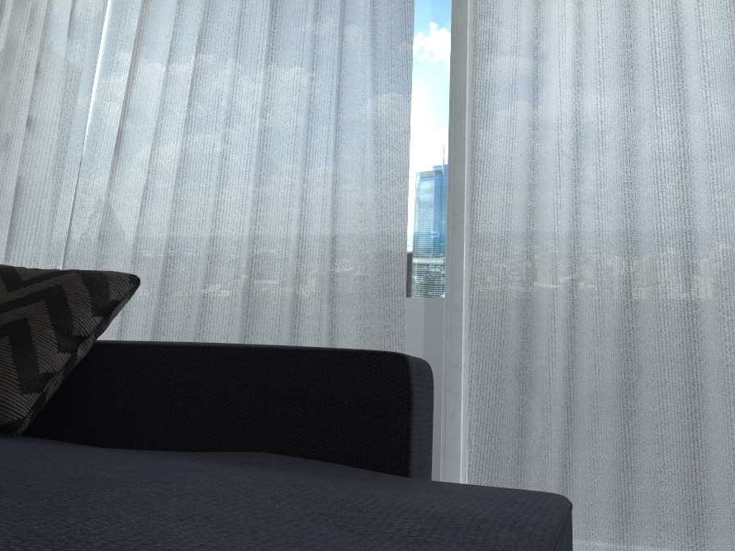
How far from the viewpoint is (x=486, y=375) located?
1.82 metres

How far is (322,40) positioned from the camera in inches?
86.0

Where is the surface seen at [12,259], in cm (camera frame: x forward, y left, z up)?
(233, 113, 5)

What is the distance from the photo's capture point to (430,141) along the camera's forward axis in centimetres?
213

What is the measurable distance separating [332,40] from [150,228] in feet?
2.65

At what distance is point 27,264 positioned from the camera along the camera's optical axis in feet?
7.75

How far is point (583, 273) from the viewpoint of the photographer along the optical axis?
5.84ft

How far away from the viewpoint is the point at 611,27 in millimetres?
1881

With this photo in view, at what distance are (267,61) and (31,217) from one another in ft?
3.08

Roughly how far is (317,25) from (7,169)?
1168 mm

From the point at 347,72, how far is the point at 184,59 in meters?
0.61

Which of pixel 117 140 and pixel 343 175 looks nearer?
pixel 343 175

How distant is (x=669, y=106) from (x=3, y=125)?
85.7 inches

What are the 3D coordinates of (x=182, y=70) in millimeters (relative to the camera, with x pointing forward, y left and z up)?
(2349, 608, 672)

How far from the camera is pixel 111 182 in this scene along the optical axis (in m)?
2.25

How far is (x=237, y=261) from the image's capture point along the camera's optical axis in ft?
7.12

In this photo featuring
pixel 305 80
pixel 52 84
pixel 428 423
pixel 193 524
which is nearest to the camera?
pixel 193 524

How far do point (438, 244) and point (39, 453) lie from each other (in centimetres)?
134

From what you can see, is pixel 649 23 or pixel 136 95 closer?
pixel 649 23

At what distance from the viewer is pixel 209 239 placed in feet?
7.07

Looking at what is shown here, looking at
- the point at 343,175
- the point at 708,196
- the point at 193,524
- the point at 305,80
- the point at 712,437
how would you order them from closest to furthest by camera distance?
the point at 193,524, the point at 712,437, the point at 708,196, the point at 343,175, the point at 305,80

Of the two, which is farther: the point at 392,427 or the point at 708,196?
the point at 708,196

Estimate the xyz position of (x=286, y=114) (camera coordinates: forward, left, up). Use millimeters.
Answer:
(2188, 246, 490)
